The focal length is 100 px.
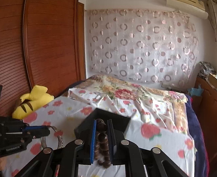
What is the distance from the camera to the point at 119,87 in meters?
1.282

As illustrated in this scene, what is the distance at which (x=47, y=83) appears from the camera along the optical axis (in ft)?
3.013

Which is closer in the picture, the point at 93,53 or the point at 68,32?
the point at 68,32

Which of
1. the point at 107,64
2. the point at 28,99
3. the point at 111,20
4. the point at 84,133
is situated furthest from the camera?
the point at 107,64

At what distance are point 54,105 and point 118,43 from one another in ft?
5.979

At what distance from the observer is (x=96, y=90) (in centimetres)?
114.7

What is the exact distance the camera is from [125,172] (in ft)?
0.632

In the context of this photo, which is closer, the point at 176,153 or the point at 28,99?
the point at 176,153

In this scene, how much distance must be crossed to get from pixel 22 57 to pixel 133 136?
97.6cm

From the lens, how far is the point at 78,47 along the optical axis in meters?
1.251

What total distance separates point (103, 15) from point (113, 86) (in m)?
1.587

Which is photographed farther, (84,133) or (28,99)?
(28,99)

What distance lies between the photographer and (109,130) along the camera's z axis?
0.095 m

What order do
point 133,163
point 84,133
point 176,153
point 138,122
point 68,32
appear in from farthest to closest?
point 68,32 → point 138,122 → point 176,153 → point 84,133 → point 133,163

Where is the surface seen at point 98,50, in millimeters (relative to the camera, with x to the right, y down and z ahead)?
(-203, -830, 2128)

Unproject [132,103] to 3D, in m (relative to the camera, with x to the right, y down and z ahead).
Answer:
(0.233, 0.139, 0.969)

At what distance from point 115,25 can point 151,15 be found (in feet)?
2.455

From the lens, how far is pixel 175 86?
1.718 m

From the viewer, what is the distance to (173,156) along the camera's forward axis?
0.713ft

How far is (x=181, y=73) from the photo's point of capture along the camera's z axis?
1593 mm

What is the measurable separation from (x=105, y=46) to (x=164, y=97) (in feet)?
5.042

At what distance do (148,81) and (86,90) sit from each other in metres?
1.375

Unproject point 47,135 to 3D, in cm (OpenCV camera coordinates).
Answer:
(-12.7, 9.6, 16.9)
